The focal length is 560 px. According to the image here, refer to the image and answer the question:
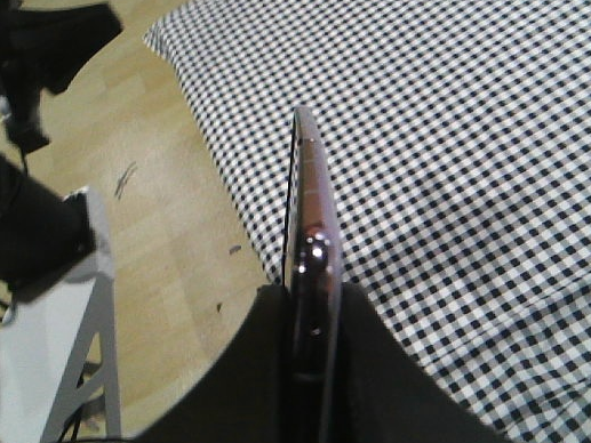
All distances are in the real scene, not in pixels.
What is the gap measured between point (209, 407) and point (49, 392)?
19.67 inches

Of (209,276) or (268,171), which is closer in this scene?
(268,171)

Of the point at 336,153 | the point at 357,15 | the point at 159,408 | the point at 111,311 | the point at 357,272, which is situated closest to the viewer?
the point at 111,311

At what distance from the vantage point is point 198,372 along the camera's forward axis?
133.6cm

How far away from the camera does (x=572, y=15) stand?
820 mm

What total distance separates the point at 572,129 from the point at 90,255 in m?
0.607

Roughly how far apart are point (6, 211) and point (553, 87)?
0.691 m

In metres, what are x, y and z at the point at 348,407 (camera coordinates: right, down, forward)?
(0.008, 0.028, 0.086)

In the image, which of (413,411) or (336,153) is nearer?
(413,411)

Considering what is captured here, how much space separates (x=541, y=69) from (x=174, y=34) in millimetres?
726

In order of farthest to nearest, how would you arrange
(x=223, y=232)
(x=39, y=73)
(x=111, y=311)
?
(x=223, y=232), (x=111, y=311), (x=39, y=73)

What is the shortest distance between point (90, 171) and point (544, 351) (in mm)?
1557

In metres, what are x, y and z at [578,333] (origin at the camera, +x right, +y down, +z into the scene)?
(0.306, 0.121, 0.617)

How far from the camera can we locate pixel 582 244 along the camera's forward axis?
0.658m

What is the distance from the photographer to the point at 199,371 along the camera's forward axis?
133.7cm

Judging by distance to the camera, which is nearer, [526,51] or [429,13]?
[526,51]

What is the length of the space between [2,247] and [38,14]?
209 millimetres

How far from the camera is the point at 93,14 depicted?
1.344 ft

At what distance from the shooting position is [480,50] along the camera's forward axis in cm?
84.9

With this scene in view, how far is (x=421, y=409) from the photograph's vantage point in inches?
2.95

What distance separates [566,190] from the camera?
69.8cm

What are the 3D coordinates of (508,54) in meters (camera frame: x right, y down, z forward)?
(0.317, -0.250, 0.827)

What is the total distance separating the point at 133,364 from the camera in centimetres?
141.2
